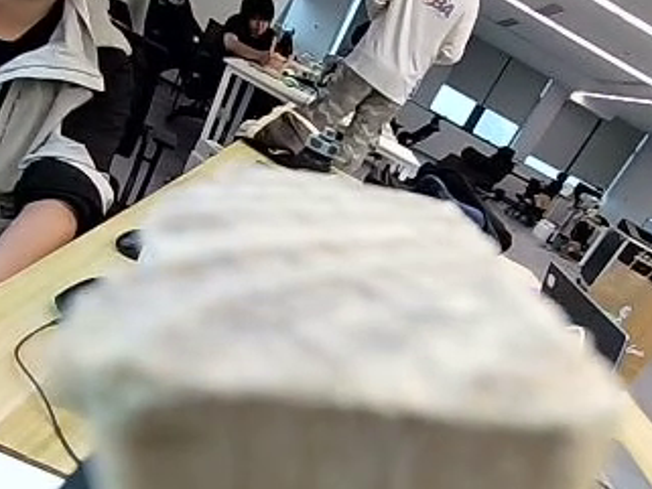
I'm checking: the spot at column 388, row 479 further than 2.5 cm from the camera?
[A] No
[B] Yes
B
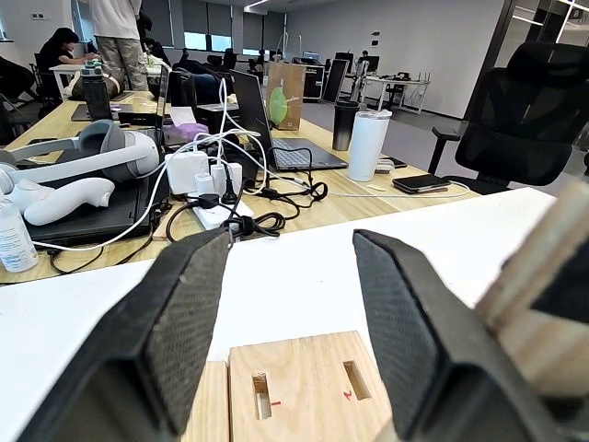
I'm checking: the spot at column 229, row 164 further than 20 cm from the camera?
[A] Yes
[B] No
A
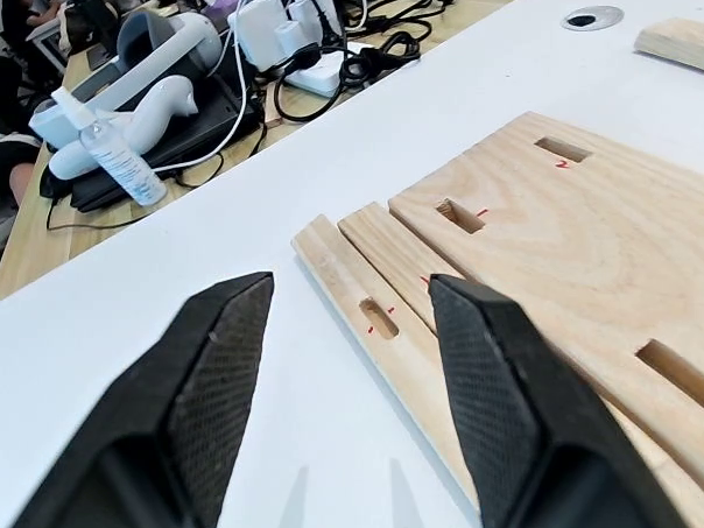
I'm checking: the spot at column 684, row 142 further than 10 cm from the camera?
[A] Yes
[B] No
A
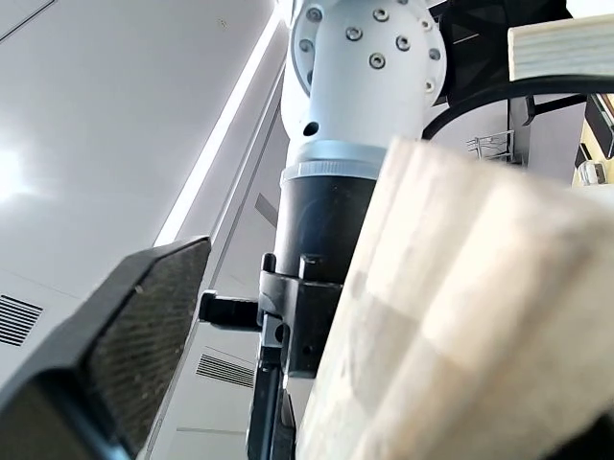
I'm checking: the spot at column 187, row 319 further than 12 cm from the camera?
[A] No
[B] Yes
A
